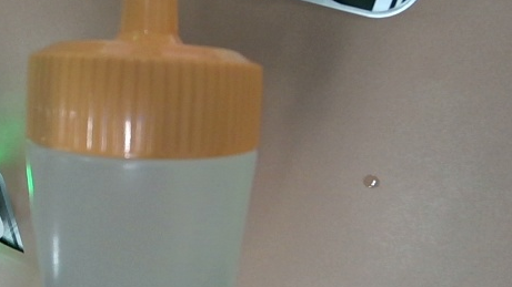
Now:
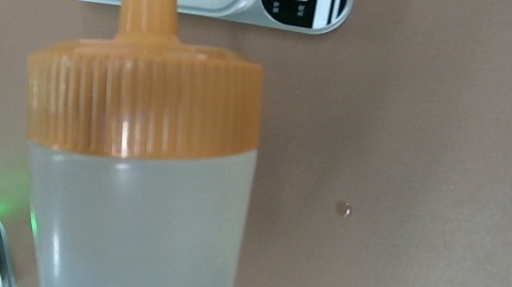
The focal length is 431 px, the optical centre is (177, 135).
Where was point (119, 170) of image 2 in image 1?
moved
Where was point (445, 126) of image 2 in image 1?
[494, 114]
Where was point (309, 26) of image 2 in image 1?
[369, 8]
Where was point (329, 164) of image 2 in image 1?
[362, 140]
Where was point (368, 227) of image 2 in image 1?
[393, 199]
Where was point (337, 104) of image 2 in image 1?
[380, 84]
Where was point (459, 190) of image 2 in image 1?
[494, 172]
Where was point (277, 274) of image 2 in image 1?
[294, 232]
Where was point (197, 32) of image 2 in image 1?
out of view
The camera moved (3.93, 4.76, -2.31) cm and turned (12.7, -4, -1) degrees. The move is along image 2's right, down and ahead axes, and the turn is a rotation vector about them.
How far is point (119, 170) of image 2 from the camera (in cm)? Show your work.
Match in image 1: it moved, so can't triangulate
Depth by eye ≈ 7.6 cm
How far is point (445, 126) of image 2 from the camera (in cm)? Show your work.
Match in image 1: (494, 114)
Lens distortion: small
With the camera's turn undone = (494, 114) rotated by (-12.7, 4, 1) degrees = (548, 218)
Parallax in x = 548 − 445 = 103 px
Pixels from centre = 548 − 177 = 371 px
Depth = (focal length × move right − pixels from centre × move ahead) / parallax = (431 × 3.93 − 371 × (-2.31)) / 103 = (1693.83 − (-857.01)) / 103 = 2550.84 / 103 = 24.8 cm
